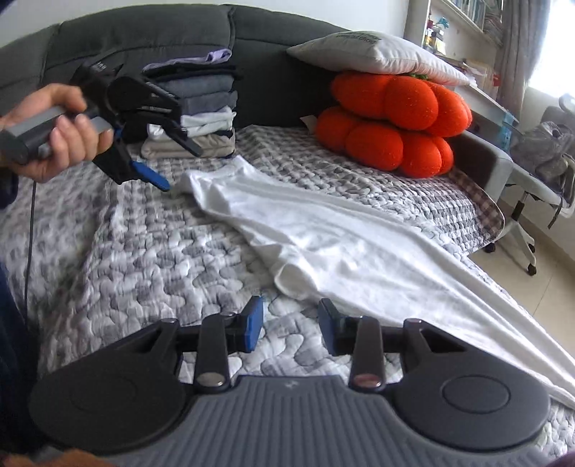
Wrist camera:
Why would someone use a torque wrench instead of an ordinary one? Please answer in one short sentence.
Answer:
A torque wrench lets you tighten a bolt to a set torque, so it is neither too loose nor too tight.
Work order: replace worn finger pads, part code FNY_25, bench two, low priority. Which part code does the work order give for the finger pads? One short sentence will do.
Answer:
The part code for the finger pads is FNY_25.
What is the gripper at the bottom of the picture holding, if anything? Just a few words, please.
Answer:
Nothing, it's open
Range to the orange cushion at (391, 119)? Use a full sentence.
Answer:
The depth at the orange cushion at (391, 119) is 502 mm.
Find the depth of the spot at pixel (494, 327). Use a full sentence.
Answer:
In camera coordinates, the spot at pixel (494, 327) has a depth of 206 mm.
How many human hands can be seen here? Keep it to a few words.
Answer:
Just one hand
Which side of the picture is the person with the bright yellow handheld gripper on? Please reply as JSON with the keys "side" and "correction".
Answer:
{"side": "left", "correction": "The handheld gripper is mostly black, not bright yellow."}
